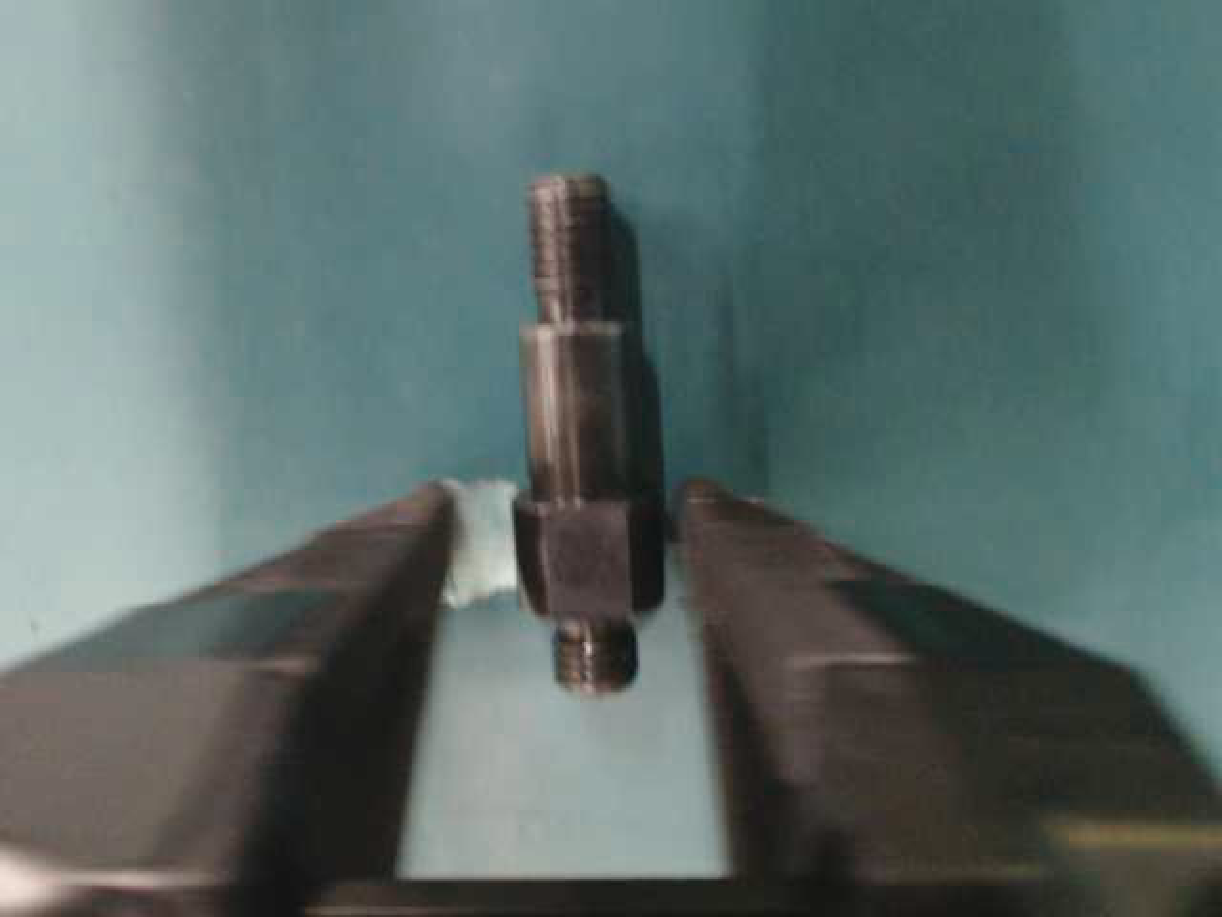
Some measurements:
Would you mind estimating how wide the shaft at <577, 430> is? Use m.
It's about 0.018 m across.
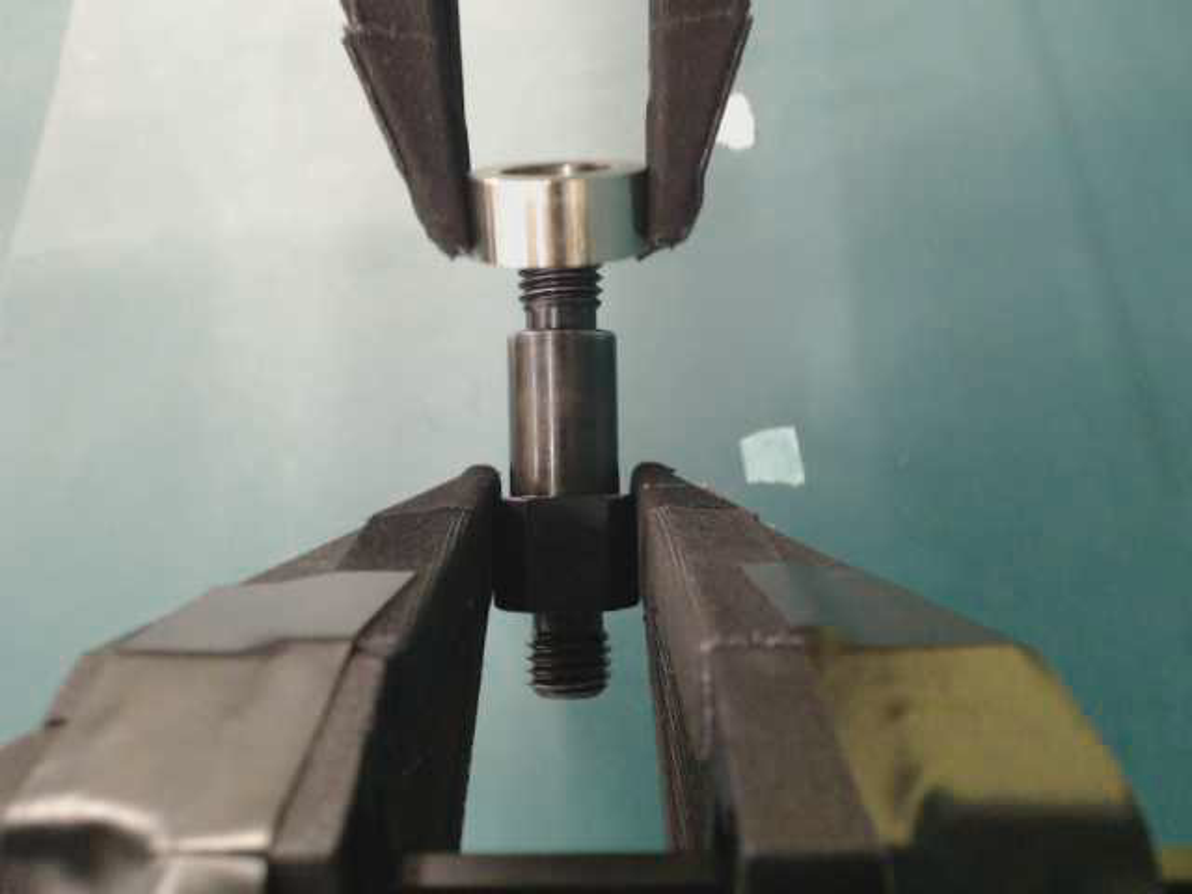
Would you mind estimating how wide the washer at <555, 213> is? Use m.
It's about 0.013 m across.
